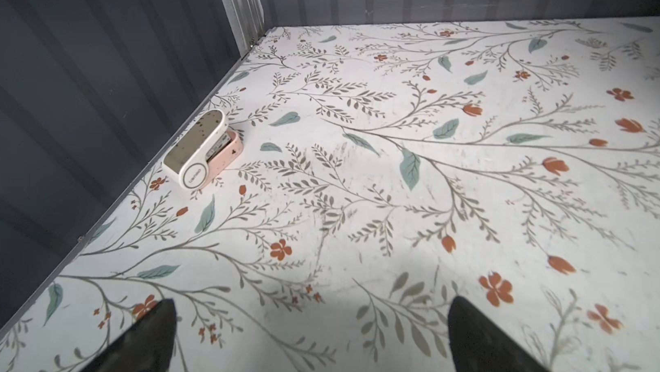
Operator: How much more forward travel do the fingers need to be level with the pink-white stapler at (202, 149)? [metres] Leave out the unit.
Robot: 0.139
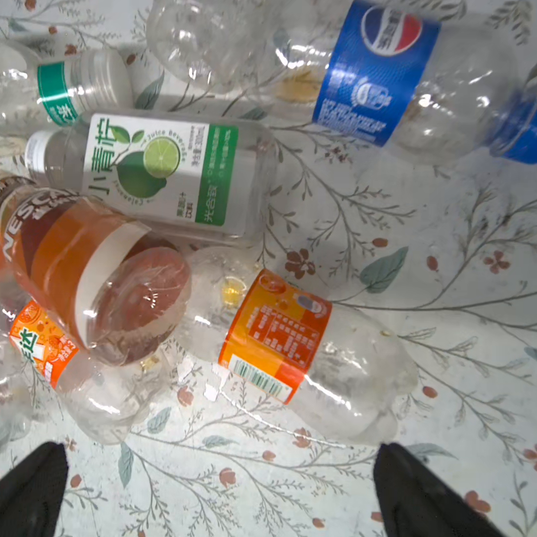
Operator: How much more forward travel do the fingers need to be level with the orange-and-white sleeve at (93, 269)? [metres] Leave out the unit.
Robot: 0.062
